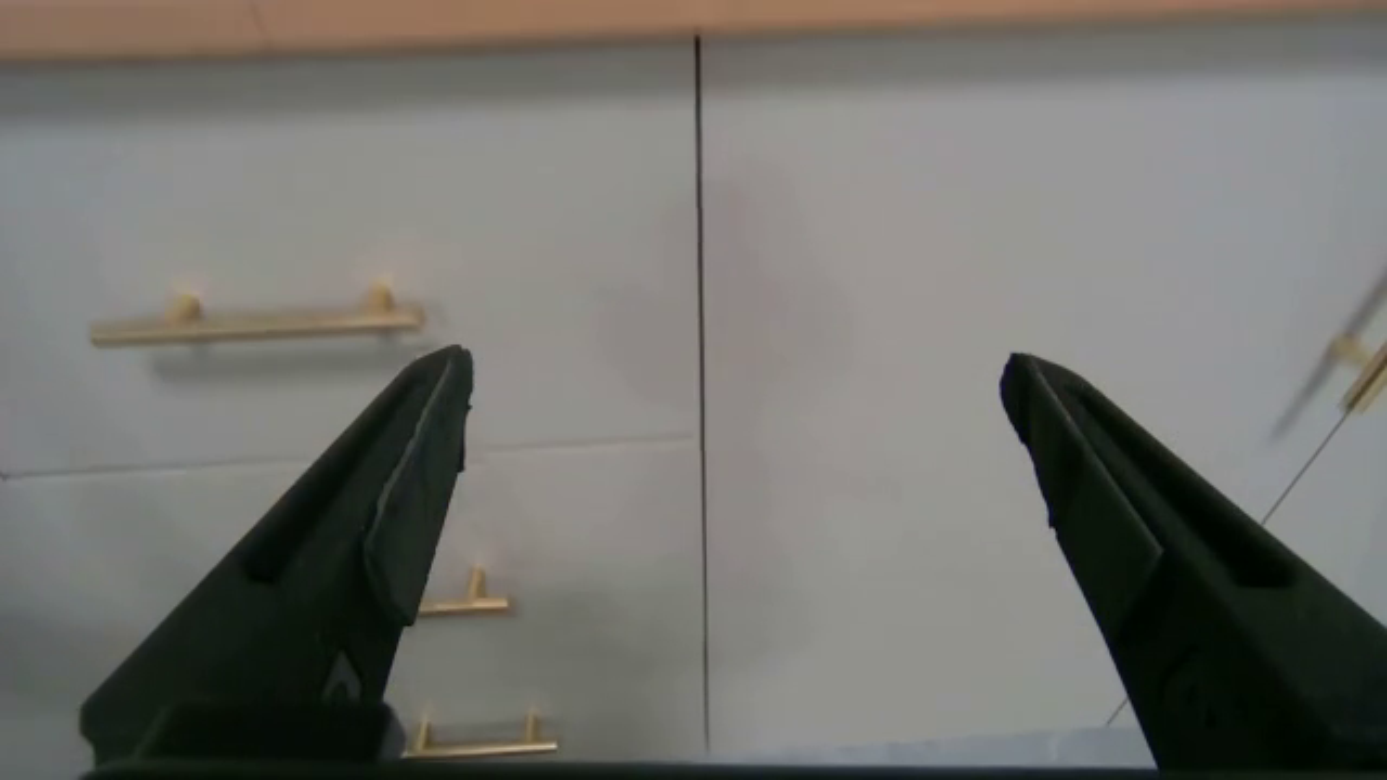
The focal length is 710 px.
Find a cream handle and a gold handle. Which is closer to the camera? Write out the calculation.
Cream handle: at (473, 603), depth ≈ 47.8 cm
Gold handle: at (382, 315), depth ≈ 31.6 cm
Comparison: 31.6 < 47.8
Closer to the camera: gold handle
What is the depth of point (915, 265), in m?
0.352
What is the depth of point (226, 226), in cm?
29.7
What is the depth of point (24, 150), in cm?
26.8
